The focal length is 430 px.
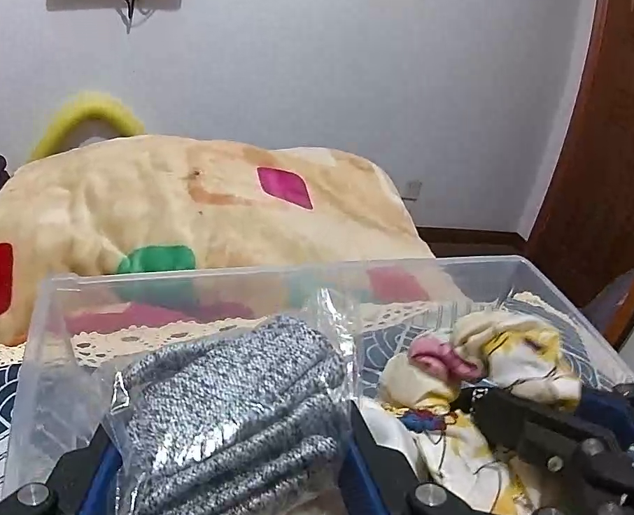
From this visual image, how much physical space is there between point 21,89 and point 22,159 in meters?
0.247

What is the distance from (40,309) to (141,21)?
129.9cm

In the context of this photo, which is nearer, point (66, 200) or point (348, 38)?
point (66, 200)

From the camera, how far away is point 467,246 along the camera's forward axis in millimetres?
2112

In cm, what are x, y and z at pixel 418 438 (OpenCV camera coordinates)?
(3.5, 5.8, 13.1)

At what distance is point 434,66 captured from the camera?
5.147 feet

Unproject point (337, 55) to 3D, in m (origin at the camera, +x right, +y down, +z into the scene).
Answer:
(0.098, -0.714, 1.413)

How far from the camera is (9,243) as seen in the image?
429 millimetres

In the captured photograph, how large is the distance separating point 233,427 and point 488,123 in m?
2.029

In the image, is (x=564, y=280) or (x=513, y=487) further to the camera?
(x=564, y=280)

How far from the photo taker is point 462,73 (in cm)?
162.9

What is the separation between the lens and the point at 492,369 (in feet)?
0.511

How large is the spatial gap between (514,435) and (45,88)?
1436mm

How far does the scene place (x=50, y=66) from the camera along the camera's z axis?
104.9 centimetres

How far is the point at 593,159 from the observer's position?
1.794 meters

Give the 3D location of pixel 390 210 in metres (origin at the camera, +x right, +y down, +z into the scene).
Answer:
(0.134, -0.084, 0.768)

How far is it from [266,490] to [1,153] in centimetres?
148.6

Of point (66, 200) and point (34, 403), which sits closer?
point (34, 403)

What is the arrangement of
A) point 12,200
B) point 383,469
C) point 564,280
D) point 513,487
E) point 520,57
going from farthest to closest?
point 564,280, point 520,57, point 12,200, point 513,487, point 383,469

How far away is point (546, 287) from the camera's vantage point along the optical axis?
223 millimetres

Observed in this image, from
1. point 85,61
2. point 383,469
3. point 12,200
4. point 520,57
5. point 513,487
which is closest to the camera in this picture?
point 383,469

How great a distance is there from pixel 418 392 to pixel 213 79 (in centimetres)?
135.0

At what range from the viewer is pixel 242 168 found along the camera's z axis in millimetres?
674
